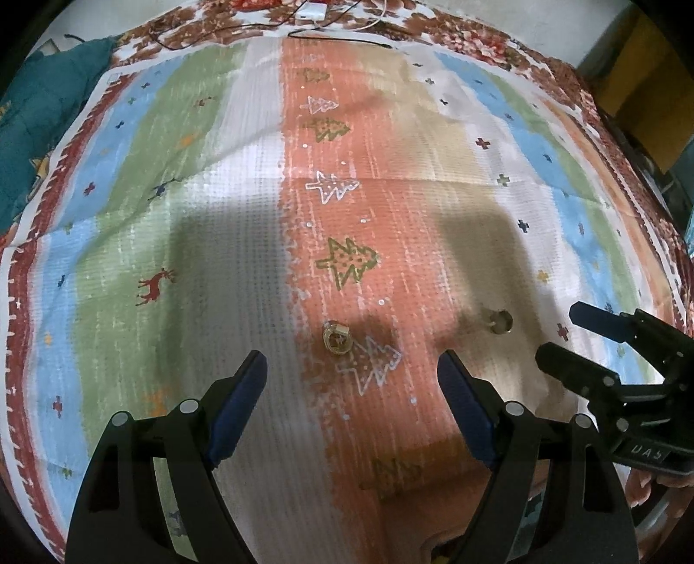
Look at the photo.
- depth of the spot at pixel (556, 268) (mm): 217
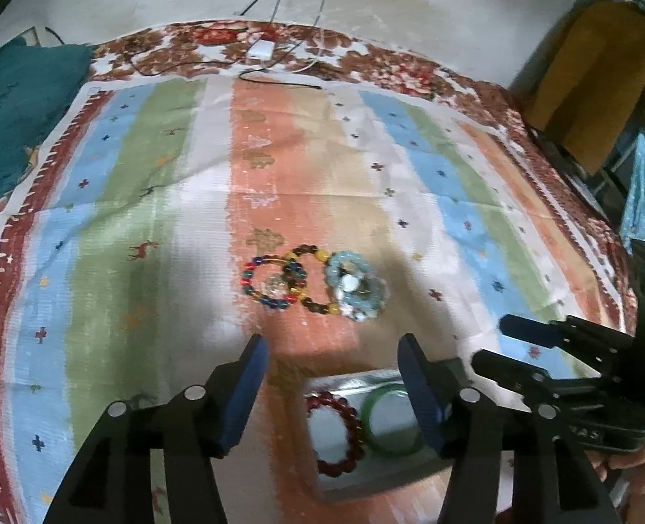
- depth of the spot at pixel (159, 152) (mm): 342
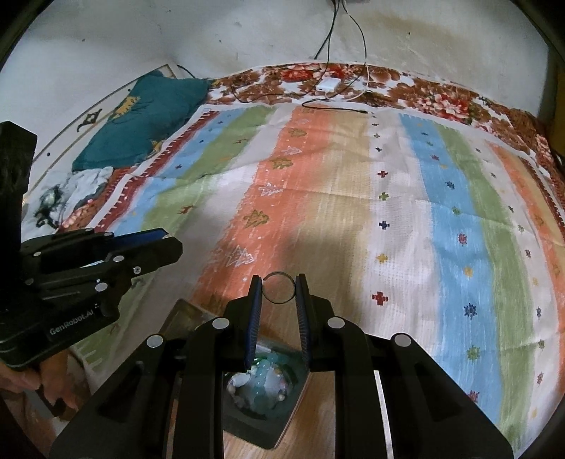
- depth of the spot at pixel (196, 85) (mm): 739
